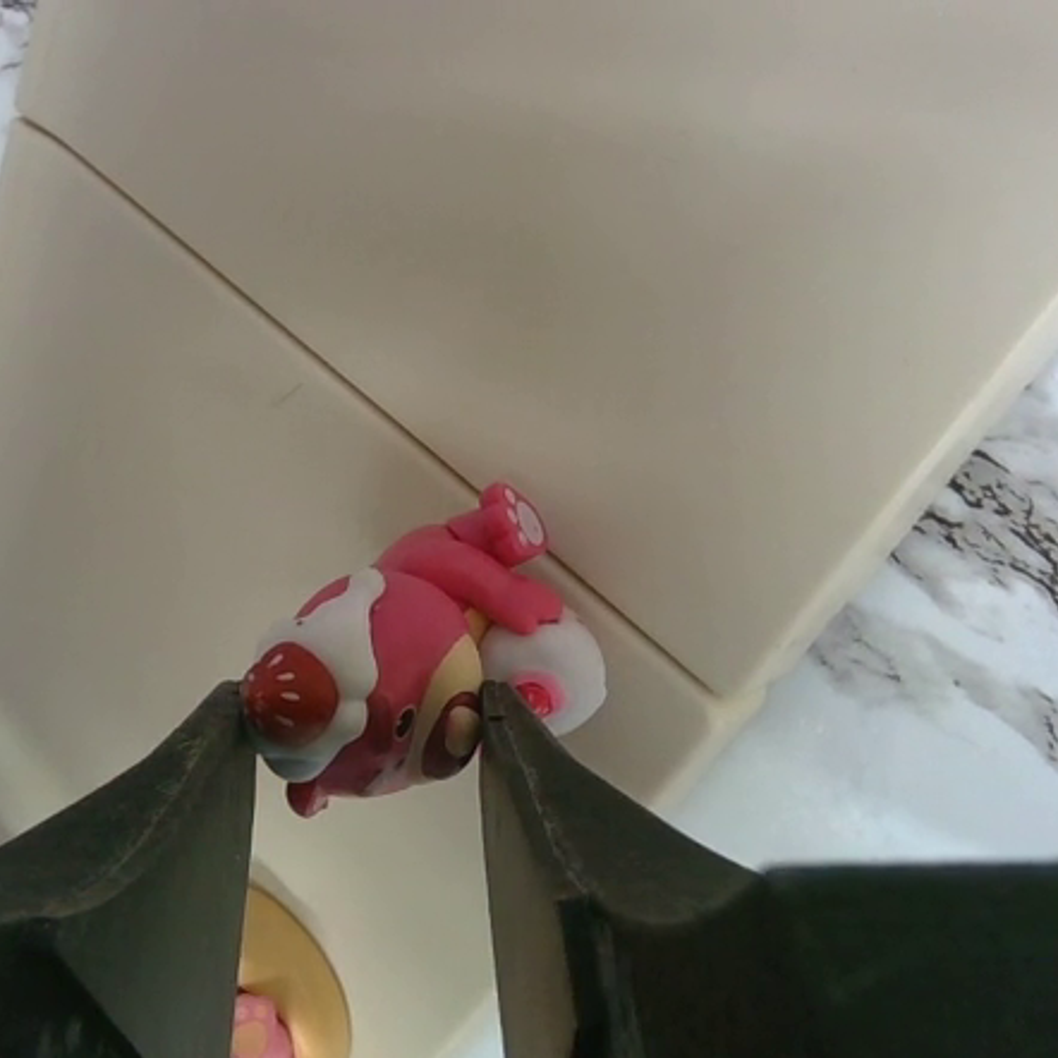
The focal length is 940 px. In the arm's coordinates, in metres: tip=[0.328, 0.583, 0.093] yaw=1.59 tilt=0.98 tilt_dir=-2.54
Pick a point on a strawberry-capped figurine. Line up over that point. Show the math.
Strawberry-capped figurine: at (362, 692)
Spot straight below the gripper: (512, 663)
Error right in the picture ~ 0.013 m (measured in the arm's xy plane; from this camera angle, the point appears left of the landing spot)
Error up in the picture ~ 0.007 m (measured in the arm's xy plane; from this camera angle, the point appears below the landing spot)
Picture right, in the arm's axes = (cos(yaw), sin(yaw)) = (cos(1.59), sin(1.59)) = (-0.019, 1.000)
Picture up, in the arm's axes = (-sin(yaw), cos(yaw)) = (-1.000, -0.019)
Move = error right * picture right + error up * picture up = 0.013 * (-0.019, 1.000) + 0.007 * (-1.000, -0.019) = (-0.007, 0.013) m
Target = tip + move = (0.328, 0.583) + (-0.007, 0.013) = (0.321, 0.596) m
Length of the move = sqrt((-0.007)**2 + 0.013**2) = 0.015 m
Already lined up (within 0.02 m)? 0.015 < 0.02, so yes
